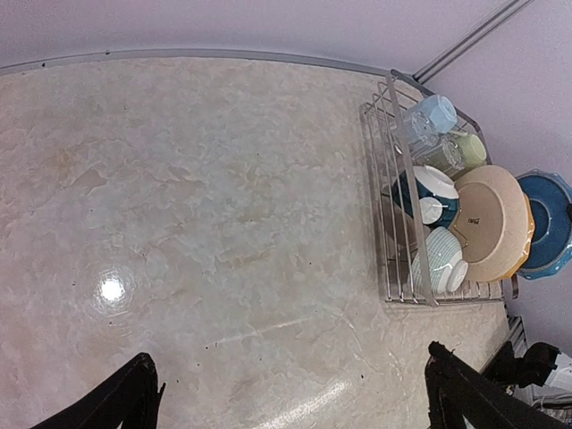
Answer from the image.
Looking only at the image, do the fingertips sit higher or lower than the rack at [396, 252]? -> The fingertips are lower in the image.
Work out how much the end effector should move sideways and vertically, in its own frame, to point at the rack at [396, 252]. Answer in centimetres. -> Move 17.9 centimetres right and 18.5 centimetres down.
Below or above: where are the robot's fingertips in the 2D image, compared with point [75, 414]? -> The robot's fingertips appear above point [75, 414] in the 2D image.
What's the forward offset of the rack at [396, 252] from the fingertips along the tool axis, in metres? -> 0.354 metres in the pointing direction.
